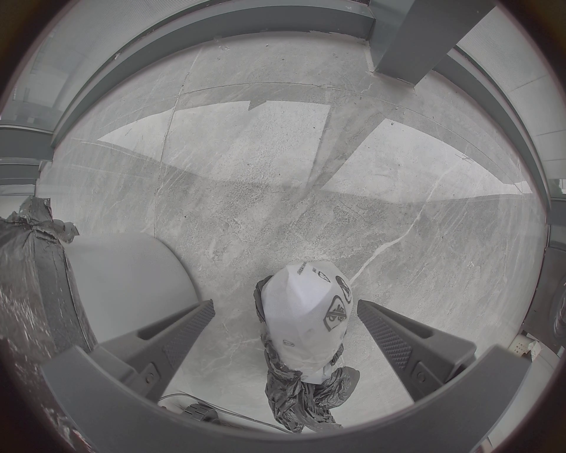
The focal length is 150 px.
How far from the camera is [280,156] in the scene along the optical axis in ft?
0.618

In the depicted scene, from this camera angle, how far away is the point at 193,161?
259mm

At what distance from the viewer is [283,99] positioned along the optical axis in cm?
15.8

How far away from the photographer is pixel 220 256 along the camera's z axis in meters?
0.194

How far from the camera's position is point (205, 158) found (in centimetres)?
25.8
